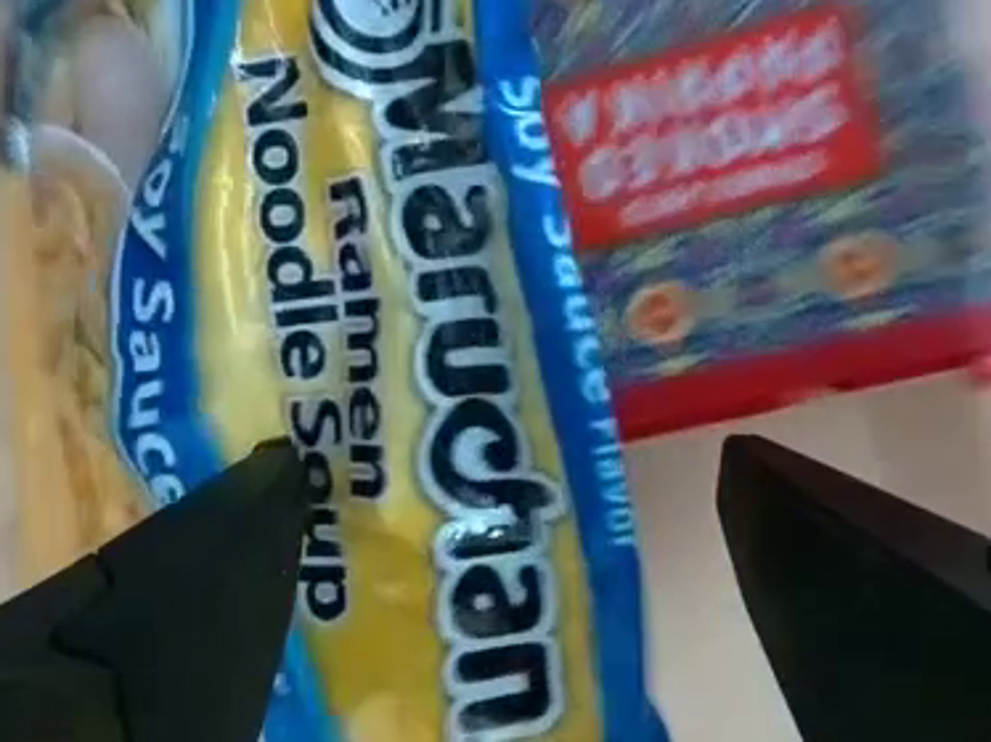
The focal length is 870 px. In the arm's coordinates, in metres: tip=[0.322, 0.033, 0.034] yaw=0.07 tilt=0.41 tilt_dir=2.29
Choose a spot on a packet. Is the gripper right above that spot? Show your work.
Packet: at (353, 314)
Spot straight below the gripper: (535, 485)
Gap right in the picture ≈ -0.018 m
Gap up in the picture ≈ 0.022 m
Picture right, in the arm's axes = (cos(yaw), sin(yaw)) = (cos(0.07), sin(0.07)) = (0.998, 0.070)
Picture up, in the arm's axes = (-sin(yaw), cos(yaw)) = (-0.070, 0.998)
Move = gap right × picture right + gap up × picture up = -0.018 × (0.998, 0.070) + 0.022 × (-0.070, 0.998) = (-0.020, 0.021) m
New position = tip + move = (0.322, 0.033) + (-0.020, 0.021) = (0.302, 0.054) m
Length of the move = √((-0.020)² + 0.021²) = 0.029 m
Lined up (within 0.02 m)? 0.029 ≥ 0.02, so no
